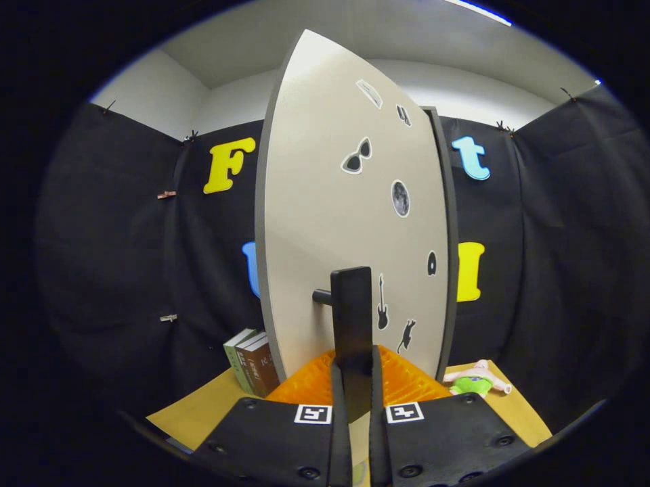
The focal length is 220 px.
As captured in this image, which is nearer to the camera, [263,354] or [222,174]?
[263,354]

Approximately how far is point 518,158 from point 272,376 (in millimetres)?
1422

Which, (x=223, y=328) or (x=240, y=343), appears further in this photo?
(x=223, y=328)

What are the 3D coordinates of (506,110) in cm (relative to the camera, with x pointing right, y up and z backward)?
(94.9, 89.0, -68.7)

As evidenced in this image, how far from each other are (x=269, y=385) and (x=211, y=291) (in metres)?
0.52

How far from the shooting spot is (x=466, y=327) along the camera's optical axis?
769 millimetres

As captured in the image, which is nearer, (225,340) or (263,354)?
(263,354)

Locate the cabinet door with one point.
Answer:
(339, 224)

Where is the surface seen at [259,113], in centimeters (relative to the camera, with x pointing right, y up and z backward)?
(-36.7, 76.9, -92.9)

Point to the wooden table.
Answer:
(204, 409)

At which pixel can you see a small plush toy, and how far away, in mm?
[478, 382], 397 mm

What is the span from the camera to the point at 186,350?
0.83 metres

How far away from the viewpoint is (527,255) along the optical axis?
2.225 feet

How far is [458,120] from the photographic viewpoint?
741 mm

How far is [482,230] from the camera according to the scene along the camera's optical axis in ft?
2.46

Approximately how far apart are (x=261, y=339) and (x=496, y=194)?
3.588 feet

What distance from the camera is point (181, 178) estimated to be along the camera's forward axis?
3.029 ft

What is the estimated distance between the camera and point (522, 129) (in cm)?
59.1

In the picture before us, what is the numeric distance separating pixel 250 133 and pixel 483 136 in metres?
1.07

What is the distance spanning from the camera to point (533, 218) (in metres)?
0.64
